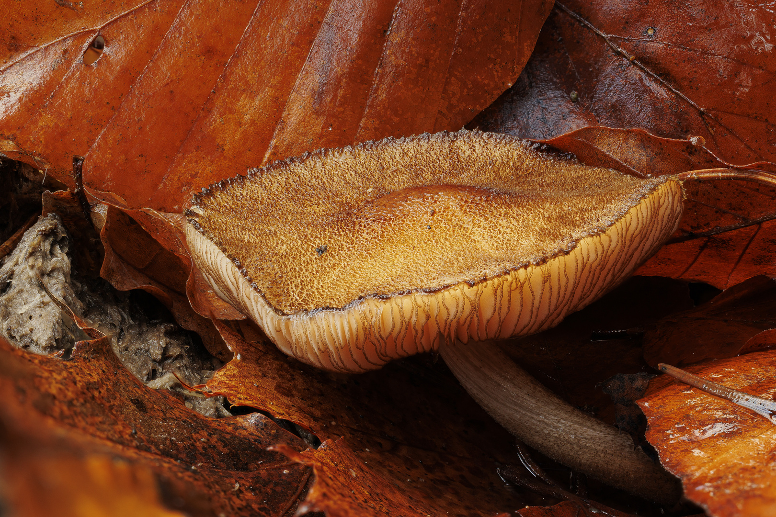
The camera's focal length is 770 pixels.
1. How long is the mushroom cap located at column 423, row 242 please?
roughly 4.4 cm
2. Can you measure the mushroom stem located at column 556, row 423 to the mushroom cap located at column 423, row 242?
roughly 2.3 cm
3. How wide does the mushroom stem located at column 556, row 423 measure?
roughly 0.5 cm
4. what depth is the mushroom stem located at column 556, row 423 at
roughly 7.6 cm
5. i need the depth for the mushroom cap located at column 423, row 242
roughly 7.0 cm
